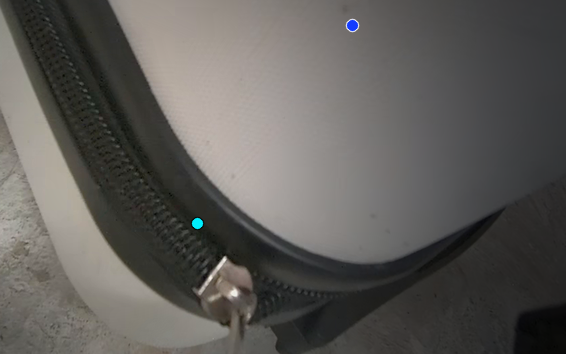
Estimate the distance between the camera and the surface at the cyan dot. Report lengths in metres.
Roughly 0.09 m

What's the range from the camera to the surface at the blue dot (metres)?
Roughly 0.06 m

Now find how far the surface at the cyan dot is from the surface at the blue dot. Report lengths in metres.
Roughly 0.05 m

